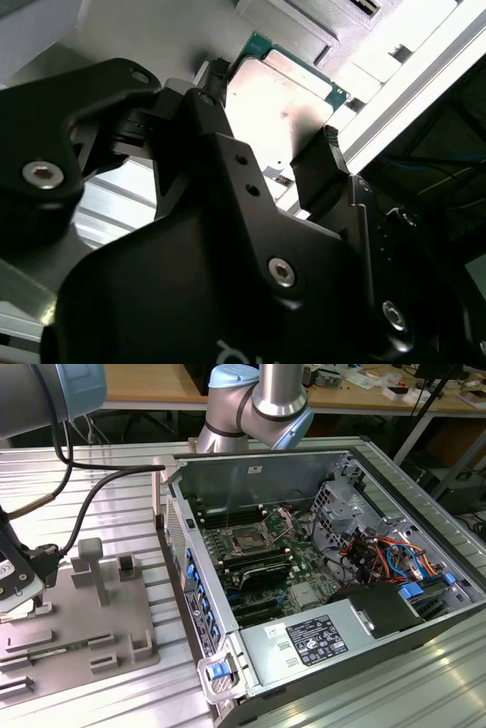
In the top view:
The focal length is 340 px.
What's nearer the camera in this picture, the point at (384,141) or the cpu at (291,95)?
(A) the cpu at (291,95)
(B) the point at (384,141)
A
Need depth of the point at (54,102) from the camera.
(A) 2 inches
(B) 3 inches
B
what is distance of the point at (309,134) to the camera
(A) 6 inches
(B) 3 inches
A
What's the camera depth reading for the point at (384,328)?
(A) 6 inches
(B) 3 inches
B
